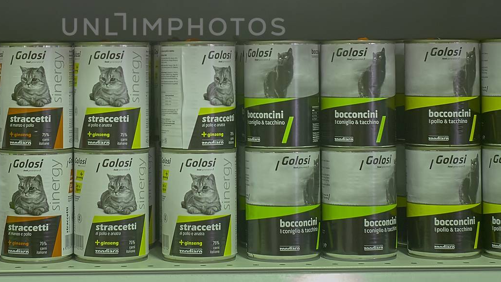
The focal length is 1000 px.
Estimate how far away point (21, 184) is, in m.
0.99
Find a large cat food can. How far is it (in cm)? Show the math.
Pixel: (112, 205)
Edge pixels: (112, 261), (113, 151)
Size in the image = √((113 − 112)² + (261 − 151)²) = 110 px
True size ≈ 10.8 cm
Depth = focal length × true size / size in the image = 1000 × 10.8 / 110 = 98.2 cm
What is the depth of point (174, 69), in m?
1.00
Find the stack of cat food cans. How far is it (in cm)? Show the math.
Pixel: (197, 150)
Edge pixels: (197, 41), (199, 262)
Size in the image = √((199 − 197)² + (262 − 41)²) = 221 px
True size ≈ 21.7 cm
Depth = focal length × true size / size in the image = 1000 × 21.7 / 221 = 98.2 cm
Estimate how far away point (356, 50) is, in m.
1.00
